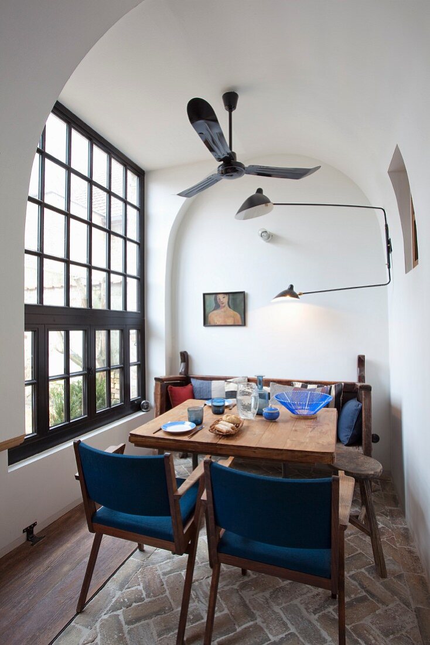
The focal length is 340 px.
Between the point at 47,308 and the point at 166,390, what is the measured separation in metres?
1.63

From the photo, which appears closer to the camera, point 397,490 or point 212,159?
point 397,490

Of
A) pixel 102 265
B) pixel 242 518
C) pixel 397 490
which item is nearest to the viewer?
pixel 242 518

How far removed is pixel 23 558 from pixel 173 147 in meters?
3.75

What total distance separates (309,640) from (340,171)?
3.92 m

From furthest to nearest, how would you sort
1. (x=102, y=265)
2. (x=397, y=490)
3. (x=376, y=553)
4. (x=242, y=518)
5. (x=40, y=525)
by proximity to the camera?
(x=102, y=265) > (x=397, y=490) > (x=40, y=525) > (x=376, y=553) > (x=242, y=518)

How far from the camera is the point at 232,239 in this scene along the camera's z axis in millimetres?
4102

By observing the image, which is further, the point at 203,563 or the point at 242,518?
the point at 203,563

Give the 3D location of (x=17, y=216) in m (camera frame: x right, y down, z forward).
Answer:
(-1.19, -0.64, 2.04)

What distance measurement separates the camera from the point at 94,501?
168 cm

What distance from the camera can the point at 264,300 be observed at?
3.96 m

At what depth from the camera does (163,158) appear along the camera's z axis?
12.7 feet

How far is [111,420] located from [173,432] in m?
1.76

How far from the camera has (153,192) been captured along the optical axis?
4191 millimetres

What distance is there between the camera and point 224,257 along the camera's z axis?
13.5 ft

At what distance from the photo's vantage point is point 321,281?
3.75 m

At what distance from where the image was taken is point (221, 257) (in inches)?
163

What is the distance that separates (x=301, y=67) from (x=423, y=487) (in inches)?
110

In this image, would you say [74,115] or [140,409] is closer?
[74,115]

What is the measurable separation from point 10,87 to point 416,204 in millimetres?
2218

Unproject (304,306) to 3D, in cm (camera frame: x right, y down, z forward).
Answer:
(101, -17, 381)

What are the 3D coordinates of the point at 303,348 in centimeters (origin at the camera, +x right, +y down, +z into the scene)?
(99, 29, 379)

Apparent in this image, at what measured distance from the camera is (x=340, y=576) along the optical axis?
4.28 feet
